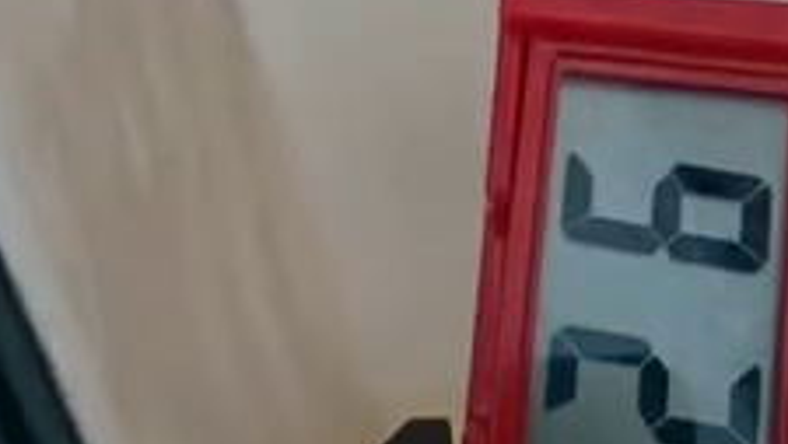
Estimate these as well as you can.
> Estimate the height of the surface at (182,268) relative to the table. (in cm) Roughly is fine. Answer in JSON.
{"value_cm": 0}
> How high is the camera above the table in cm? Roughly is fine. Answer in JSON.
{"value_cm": 18}
